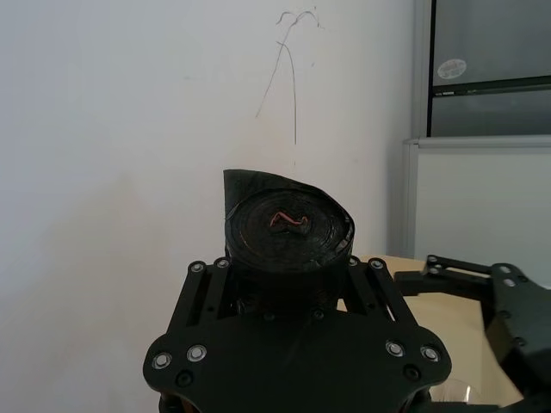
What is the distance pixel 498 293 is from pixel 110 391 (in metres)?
0.250

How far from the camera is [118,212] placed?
21.9 centimetres

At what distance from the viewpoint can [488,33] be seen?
98.8 cm

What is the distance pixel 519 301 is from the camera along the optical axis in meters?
0.181

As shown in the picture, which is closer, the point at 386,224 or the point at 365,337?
the point at 365,337

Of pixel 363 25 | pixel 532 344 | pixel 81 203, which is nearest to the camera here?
pixel 532 344

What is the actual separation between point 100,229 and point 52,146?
0.055 metres

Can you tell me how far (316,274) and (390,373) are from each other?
0.042 meters

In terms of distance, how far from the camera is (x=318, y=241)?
0.457 ft

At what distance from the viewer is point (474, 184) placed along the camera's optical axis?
0.820 meters

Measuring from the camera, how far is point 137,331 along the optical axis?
23.8 centimetres

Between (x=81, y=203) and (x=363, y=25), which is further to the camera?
(x=363, y=25)

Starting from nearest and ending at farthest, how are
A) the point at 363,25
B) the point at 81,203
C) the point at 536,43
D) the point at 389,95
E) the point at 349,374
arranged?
the point at 349,374
the point at 81,203
the point at 363,25
the point at 389,95
the point at 536,43

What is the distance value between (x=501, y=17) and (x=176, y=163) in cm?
113.9

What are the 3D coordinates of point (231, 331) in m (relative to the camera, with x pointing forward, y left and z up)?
(0.121, 0.016, -0.045)

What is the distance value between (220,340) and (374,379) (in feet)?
0.171

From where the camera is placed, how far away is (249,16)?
31.1 cm

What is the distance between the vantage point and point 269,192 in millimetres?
156

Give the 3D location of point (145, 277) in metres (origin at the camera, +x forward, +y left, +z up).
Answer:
(0.241, 0.093, -0.050)

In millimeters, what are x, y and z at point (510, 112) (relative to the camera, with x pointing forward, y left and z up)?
(1018, -715, 290)

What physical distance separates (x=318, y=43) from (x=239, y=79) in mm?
186

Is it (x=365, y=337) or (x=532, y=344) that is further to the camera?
(x=532, y=344)

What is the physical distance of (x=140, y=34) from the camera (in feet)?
0.714
